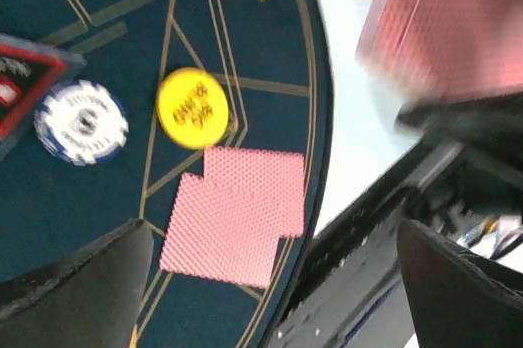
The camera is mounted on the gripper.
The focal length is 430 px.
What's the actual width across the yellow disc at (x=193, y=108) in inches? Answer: 2.0 inches.
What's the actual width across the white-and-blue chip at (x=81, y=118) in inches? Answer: 1.7 inches.
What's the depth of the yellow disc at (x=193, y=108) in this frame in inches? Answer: 11.2 inches.
